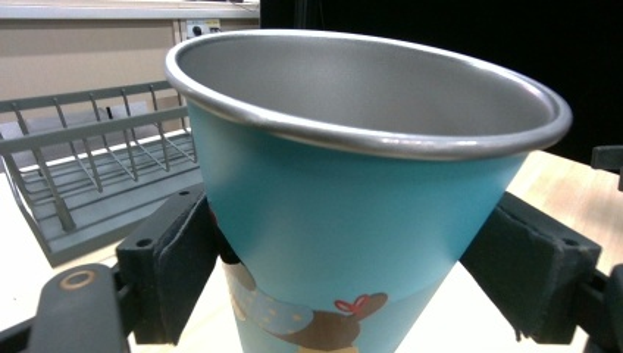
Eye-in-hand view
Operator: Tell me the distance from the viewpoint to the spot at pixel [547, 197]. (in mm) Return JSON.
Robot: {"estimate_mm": 381}
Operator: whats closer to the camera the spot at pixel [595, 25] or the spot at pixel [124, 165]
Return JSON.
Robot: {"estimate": "spot at pixel [124, 165]"}
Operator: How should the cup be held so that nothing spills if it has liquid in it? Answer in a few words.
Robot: Keep it upright, gripping the sides.
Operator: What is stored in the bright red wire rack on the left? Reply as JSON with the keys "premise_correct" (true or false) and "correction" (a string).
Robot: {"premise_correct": false, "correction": "The wire rack on the left is grey, not bright red."}
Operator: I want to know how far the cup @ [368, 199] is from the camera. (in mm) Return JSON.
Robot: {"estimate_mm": 50}
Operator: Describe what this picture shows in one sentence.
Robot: A blue cup with a silver rim and a cartoon design sits between the black jaws of a gripper, with a grey wire rack behind it on the left.
